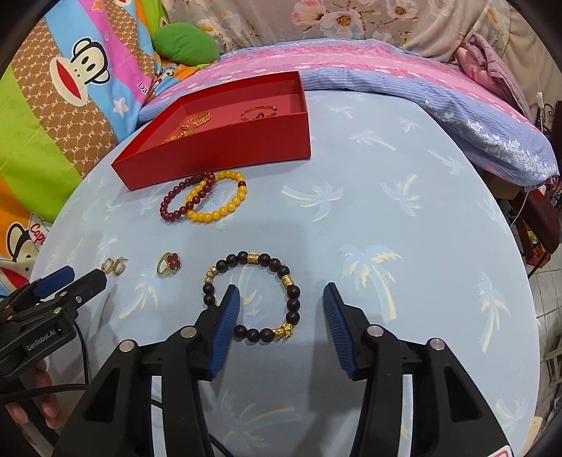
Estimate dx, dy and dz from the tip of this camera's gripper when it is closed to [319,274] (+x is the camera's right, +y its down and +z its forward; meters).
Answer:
(0.023, -0.013, 0.006)

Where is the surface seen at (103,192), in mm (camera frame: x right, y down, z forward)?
(-294, -72, 263)

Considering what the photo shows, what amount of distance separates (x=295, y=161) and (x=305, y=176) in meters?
0.027

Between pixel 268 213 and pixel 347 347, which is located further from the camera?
pixel 268 213

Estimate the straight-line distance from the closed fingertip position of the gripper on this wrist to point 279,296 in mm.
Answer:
4

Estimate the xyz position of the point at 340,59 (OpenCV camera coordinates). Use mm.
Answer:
(165, -501, 449)

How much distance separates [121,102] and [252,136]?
0.499m

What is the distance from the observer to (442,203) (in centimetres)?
15.1

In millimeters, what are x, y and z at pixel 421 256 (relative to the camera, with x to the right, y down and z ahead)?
(96, 14, 128)

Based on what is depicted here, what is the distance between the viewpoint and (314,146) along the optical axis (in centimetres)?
22.0

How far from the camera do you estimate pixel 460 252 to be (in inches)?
4.84

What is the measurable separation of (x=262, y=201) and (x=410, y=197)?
0.418ft

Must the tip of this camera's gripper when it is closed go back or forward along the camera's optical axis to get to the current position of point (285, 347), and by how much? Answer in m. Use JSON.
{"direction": "back", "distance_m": 0.018}

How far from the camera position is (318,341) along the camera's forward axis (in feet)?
0.361

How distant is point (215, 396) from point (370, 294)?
111 mm

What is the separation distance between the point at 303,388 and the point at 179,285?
0.110 meters

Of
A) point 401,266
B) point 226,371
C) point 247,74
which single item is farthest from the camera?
point 247,74

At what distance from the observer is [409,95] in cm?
29.3

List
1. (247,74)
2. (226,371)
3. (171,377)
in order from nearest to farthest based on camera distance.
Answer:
1. (171,377)
2. (226,371)
3. (247,74)

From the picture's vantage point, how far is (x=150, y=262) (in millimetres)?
162

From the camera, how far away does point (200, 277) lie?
0.147 metres

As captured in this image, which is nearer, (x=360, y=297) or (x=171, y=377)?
(x=171, y=377)

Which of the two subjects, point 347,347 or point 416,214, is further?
point 416,214

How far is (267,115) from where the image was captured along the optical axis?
29.4 centimetres

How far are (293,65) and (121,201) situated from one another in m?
0.487

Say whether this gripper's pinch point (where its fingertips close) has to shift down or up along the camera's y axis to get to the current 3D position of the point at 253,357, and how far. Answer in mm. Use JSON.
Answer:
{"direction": "down", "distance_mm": 32}

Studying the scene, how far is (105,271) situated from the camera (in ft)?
0.534
